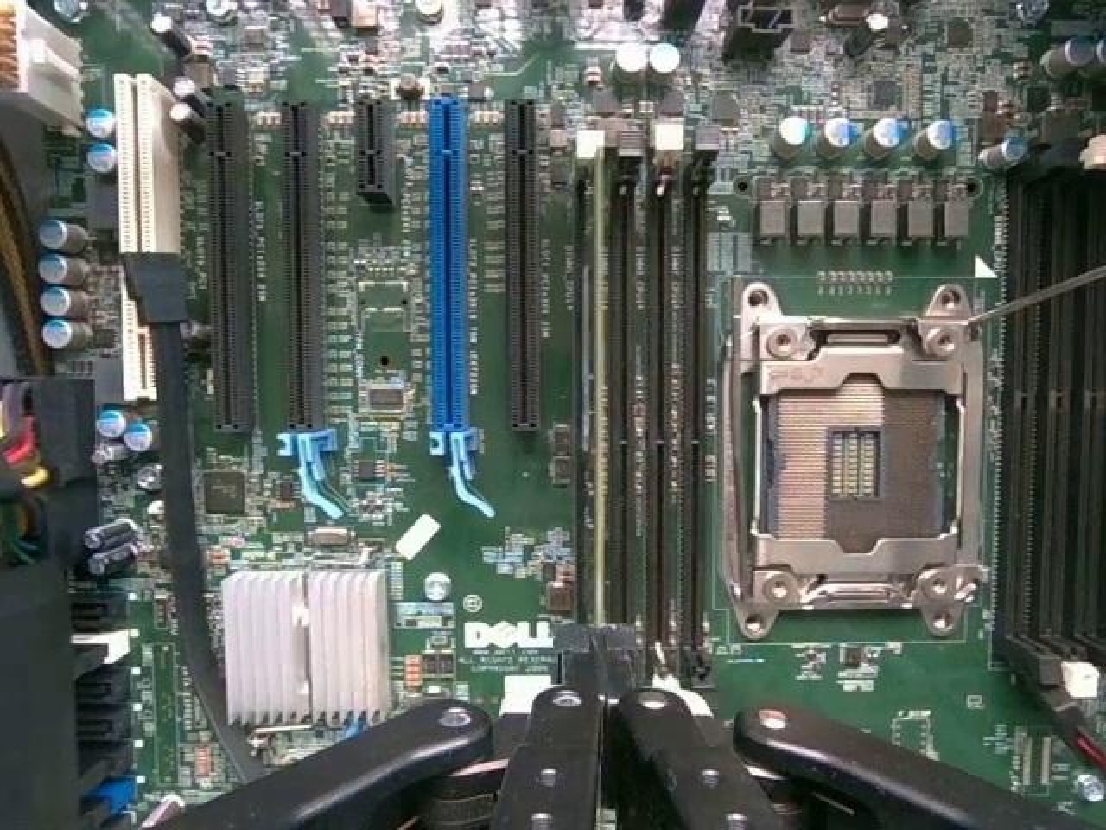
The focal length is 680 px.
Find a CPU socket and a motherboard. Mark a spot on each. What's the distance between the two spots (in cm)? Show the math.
CPU socket: pixel (851, 415), depth ~ 19.6 cm
Motherboard: pixel (584, 298), depth ~ 18.0 cm
Offset across the image ~ 8.4 cm
Depth offset = 19.6 - 18.0 = 1.6 cm
Distance = sqrt(offset across the image**2 + depth offset**2) = sqrt(8.4**2 + 1.6**2) = 8.6 cm
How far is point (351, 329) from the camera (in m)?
0.196
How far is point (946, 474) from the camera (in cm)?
19.8
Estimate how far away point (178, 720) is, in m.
0.202
